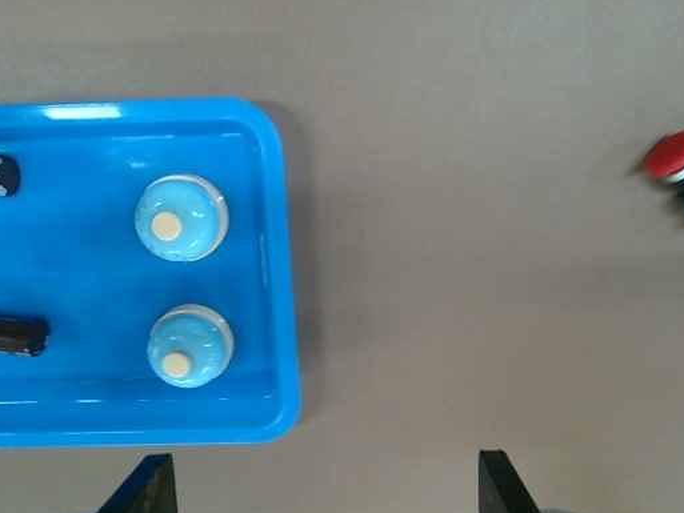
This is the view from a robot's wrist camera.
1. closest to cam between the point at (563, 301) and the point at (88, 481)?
point at (563, 301)
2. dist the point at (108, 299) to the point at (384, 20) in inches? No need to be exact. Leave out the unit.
12
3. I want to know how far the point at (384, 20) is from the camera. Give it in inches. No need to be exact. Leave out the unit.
14
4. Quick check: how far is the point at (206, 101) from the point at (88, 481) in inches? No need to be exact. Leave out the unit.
14
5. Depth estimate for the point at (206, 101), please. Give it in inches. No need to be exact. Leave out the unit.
13
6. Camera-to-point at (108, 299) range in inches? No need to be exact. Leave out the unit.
16
